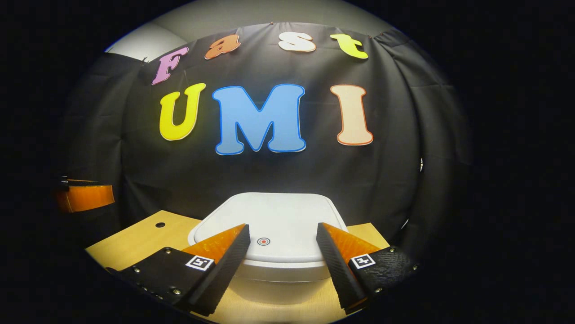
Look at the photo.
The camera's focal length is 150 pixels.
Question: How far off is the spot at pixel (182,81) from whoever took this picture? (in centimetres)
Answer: 46.1 centimetres

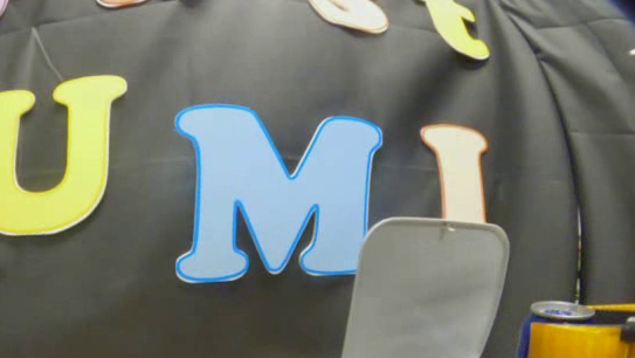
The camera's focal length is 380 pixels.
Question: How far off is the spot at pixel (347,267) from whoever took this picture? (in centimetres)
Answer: 63.1 centimetres

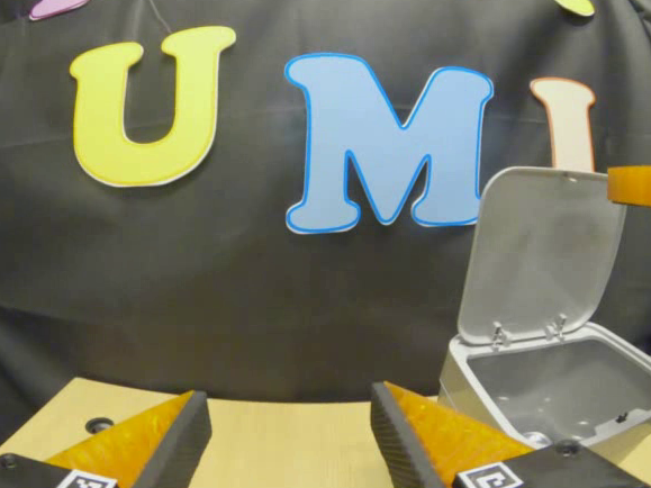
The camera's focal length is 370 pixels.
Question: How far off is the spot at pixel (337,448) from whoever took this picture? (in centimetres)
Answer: 50.8 centimetres

